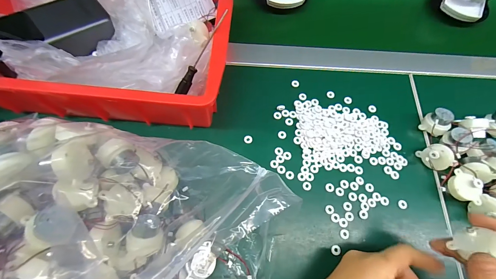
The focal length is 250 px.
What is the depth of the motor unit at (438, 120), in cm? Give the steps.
Endpoints: (445, 108), (431, 135)
Actual size ≈ 4.2 cm
Size in the image = √((445 - 431)² + (135 - 108)²) = 30 px
Distance = focal length × actual size / size in the image = 250 × 4.2 / 30 = 35.0 cm
